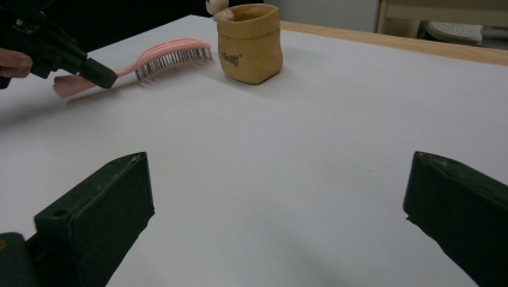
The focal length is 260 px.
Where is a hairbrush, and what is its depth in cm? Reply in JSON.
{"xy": [183, 50], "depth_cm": 39.6}
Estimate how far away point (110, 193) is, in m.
0.07
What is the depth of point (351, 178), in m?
0.19
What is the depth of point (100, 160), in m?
0.26
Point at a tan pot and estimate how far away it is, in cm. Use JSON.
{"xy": [249, 32], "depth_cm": 28.5}
